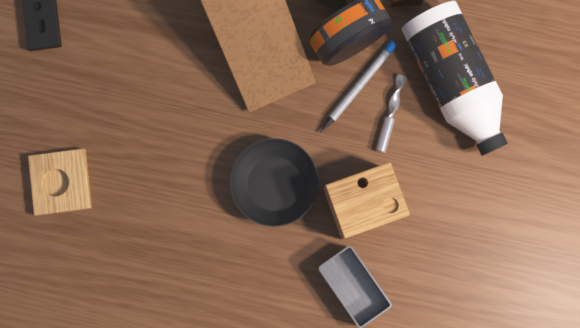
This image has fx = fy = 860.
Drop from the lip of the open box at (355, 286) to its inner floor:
27 mm
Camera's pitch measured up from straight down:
6 deg
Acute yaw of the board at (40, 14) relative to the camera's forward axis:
8 deg
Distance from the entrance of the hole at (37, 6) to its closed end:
4 mm
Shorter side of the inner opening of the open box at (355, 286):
39 mm
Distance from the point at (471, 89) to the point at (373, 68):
114 mm
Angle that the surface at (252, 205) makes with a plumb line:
43 deg
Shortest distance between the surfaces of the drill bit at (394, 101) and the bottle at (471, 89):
20 mm
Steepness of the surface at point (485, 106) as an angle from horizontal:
32 deg
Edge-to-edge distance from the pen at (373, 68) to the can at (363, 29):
13 mm
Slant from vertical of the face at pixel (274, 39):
54 deg
